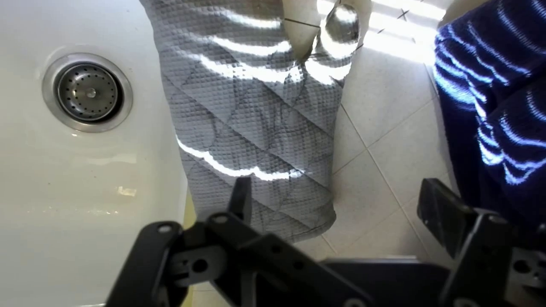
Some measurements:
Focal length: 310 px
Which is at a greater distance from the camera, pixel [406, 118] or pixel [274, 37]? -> pixel [406, 118]
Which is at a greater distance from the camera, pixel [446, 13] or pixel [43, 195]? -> pixel [43, 195]
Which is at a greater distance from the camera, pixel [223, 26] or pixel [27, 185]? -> pixel [27, 185]
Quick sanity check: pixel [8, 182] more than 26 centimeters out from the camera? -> yes
